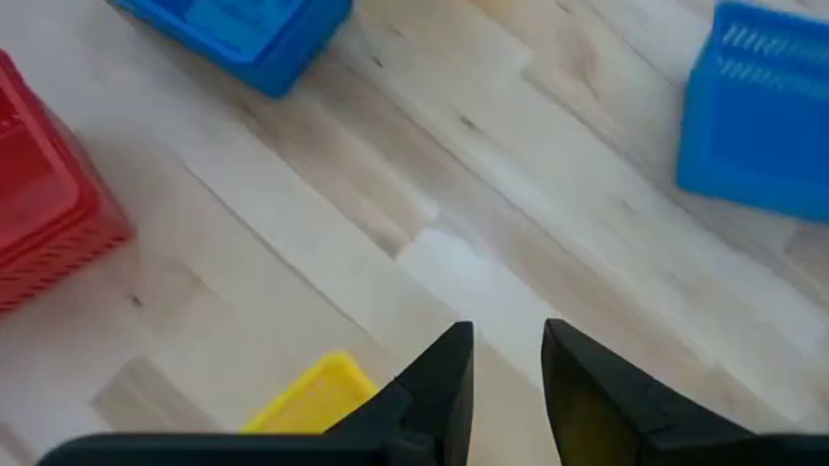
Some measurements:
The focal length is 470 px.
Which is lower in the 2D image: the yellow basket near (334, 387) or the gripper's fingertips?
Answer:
In the 2D image, the yellow basket near (334, 387) appears lower than the gripper's fingertips.
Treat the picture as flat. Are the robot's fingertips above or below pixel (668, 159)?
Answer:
In the picture, the robot's fingertips are below pixel (668, 159).
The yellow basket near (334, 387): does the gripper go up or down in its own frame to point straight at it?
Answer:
Go down.
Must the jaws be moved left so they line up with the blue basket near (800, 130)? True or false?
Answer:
false
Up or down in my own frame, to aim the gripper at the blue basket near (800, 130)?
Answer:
Shift up.
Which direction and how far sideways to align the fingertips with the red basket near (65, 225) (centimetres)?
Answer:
My estimate is 20.4 centimetres to the left.
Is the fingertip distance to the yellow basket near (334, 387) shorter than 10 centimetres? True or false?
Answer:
false
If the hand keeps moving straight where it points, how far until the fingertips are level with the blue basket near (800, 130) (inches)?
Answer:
Roughly 9.7 inches.
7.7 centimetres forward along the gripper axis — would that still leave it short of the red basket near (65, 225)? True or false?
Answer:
true
